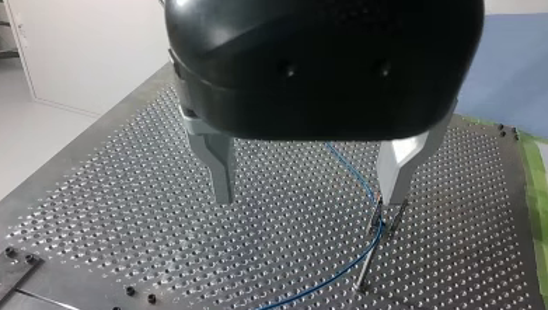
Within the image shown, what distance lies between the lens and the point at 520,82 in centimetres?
108.0

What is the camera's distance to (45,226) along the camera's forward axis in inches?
23.66

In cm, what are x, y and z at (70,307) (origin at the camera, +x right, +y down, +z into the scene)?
(-24.2, 18.2, 50.6)

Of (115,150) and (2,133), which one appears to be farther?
(2,133)

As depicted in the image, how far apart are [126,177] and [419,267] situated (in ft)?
1.567

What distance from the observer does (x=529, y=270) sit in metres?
0.630

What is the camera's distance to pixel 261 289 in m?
0.554

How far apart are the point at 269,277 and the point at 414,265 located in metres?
0.214

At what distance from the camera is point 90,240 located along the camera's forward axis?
590mm

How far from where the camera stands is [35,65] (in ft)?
6.272

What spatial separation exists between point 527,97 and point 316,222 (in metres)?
0.726

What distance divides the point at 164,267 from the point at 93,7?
140.6cm

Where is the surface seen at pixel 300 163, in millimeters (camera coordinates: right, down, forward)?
(49, 15, 778)

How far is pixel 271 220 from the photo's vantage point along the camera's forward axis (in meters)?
0.656

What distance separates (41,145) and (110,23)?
0.611 metres

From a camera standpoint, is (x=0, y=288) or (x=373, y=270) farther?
(x=373, y=270)

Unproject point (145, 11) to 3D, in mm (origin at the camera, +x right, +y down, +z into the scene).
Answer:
(-474, -525, 1598)

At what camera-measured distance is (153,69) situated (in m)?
1.743

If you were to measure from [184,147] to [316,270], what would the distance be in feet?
1.118

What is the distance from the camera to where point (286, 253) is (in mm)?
608

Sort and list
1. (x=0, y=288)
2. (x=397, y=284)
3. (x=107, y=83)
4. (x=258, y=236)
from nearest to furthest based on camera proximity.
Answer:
(x=0, y=288)
(x=397, y=284)
(x=258, y=236)
(x=107, y=83)

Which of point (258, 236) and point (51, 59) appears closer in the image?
point (258, 236)

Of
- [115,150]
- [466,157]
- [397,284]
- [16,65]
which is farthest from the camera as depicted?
[16,65]
